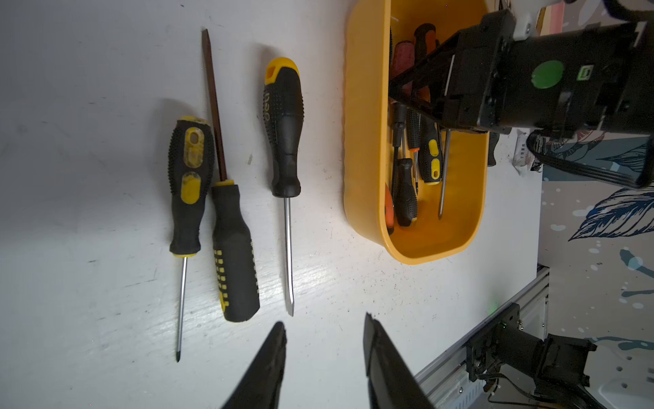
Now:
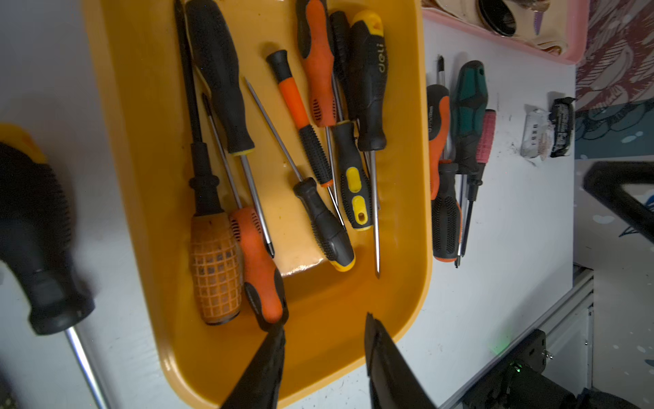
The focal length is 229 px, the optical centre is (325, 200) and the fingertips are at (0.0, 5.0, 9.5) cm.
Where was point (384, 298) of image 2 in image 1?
[446, 229]
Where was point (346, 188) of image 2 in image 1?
[428, 153]
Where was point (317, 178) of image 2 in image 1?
[411, 145]
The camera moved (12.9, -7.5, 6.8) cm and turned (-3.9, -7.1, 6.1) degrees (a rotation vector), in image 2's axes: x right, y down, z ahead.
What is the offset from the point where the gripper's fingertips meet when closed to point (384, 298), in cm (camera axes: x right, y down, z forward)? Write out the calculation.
Match in image 1: (446, 229)
Lens distortion: small
With the camera's turn undone = (446, 229) rotated by (3.9, 7.1, -6.1) degrees = (486, 199)
Shift in x = 486 − 384 = 102 px
Pixels from centre = 486 − 325 = 161 px
Depth = (focal length × move right − pixels from centre × move ahead) / shift = (229 × 12.9 − 161 × 6.8) / 102 = (2954.1 − 1094.8) / 102 = 1859.3 / 102 = 18.2 cm
Right of the camera ≈ 4.7 cm
Down from the camera ≈ 7.3 cm
Offset = (right, down, depth) − fingertips = (4.7, 7.3, 18.2) − (0.0, 5.0, 9.5) = (4.7, 2.3, 8.7) cm
Between the fingers? no
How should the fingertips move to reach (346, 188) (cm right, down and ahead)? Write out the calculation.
Match in image 1: (428, 153)
Lens distortion: small
With the camera's turn undone = (428, 153) rotated by (3.9, 7.1, -6.1) degrees = (460, 119)
Shift in x = 460 − 346 = 114 px
Pixels from centre = 460 − 325 = 135 px
Depth = (focal length × move right − pixels from centre × move ahead) / shift = (229 × 12.9 − 135 × 6.8) / 114 = (2954.1 − 918) / 114 = 2036.1 / 114 = 17.9 cm
Right of the camera = (x − centre x) × depth / focal length = (346 − 325) × 17.9 / 229 = 1.6 cm
Down from the camera = (y − centre y) × depth / focal length = (188 − 200) × 17.9 / 229 = -0.9 cm
Offset = (right, down, depth) − fingertips = (1.6, -0.9, 17.9) − (0.0, 5.0, 9.5) = (1.6, -5.9, 8.4) cm
Between the fingers? no
